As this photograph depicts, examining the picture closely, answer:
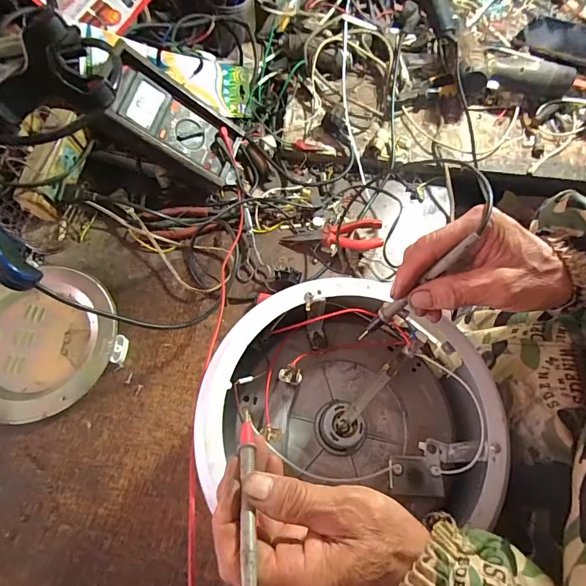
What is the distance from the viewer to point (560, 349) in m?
0.35

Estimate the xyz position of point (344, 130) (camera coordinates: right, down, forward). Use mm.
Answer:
(83, -260, 646)

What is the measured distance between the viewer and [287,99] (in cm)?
67.2

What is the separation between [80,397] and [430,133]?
0.64 m

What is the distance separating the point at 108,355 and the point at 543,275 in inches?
18.80

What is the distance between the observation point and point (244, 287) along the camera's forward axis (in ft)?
1.88

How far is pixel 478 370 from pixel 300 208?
36.5 cm

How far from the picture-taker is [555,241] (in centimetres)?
29.0

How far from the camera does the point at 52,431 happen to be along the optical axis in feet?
1.59

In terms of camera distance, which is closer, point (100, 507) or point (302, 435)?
point (302, 435)

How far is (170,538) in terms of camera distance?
17.59 inches

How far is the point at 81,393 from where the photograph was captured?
49.7cm

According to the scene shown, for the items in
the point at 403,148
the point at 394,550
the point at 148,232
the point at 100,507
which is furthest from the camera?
the point at 403,148

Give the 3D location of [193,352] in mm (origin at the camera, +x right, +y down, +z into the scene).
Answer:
(-131, 79, 532)

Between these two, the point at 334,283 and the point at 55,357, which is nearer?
the point at 334,283

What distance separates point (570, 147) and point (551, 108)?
71 millimetres

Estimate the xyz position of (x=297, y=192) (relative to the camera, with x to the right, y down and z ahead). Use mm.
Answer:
(7, -158, 633)

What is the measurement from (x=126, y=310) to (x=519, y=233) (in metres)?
0.48

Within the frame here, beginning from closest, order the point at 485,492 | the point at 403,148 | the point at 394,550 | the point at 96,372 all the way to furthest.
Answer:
the point at 394,550 < the point at 485,492 < the point at 96,372 < the point at 403,148

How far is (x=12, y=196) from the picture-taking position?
0.46 m

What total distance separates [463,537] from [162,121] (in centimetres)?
57.3

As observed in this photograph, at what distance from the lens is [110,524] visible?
448 millimetres

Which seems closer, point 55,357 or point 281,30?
point 55,357
